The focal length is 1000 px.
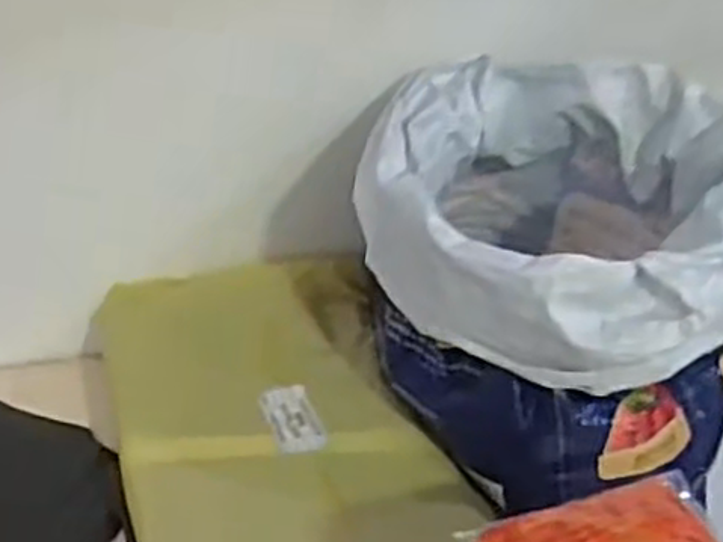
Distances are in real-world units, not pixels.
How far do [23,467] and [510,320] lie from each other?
414 millimetres

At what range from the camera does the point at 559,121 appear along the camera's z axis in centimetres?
87.3

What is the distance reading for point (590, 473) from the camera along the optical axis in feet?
2.42

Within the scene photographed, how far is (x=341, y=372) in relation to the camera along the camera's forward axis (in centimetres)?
85.5

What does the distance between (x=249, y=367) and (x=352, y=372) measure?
0.293 feet

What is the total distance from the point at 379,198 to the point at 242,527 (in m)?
0.26

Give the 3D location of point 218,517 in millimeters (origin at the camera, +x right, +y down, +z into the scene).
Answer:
(-104, 179, 709)

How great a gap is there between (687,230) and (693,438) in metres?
0.17

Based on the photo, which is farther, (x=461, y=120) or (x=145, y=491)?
(x=461, y=120)

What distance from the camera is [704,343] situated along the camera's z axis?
0.75 meters

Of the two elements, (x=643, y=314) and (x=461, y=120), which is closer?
(x=643, y=314)

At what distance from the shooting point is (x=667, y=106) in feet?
2.75

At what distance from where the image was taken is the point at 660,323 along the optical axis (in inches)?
26.28

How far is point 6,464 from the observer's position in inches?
31.15

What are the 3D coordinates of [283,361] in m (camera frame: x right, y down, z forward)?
(-0.068, 0.079, 0.864)

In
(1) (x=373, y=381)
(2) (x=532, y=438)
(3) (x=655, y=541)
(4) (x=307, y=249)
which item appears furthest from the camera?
(4) (x=307, y=249)

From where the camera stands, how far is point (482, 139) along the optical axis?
0.88m

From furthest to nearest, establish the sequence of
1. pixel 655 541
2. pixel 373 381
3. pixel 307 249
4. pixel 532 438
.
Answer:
1. pixel 307 249
2. pixel 373 381
3. pixel 532 438
4. pixel 655 541

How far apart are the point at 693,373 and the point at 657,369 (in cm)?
6.4

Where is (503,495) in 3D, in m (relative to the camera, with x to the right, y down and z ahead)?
(0.110, 0.176, 0.782)

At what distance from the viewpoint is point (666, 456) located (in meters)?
0.75

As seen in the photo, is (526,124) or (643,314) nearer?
(643,314)

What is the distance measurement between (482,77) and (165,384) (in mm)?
373
